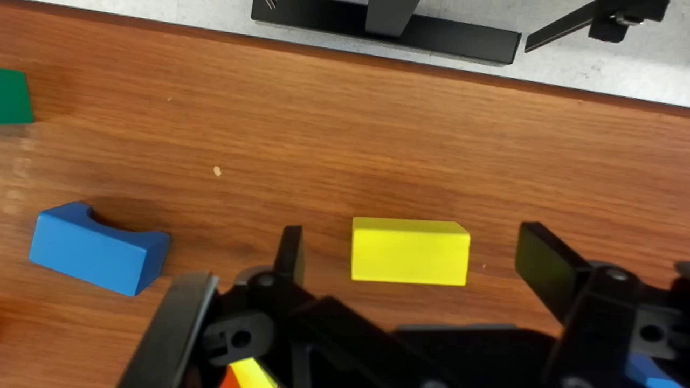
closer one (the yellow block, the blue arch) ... yellow block
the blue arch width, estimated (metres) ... 0.034
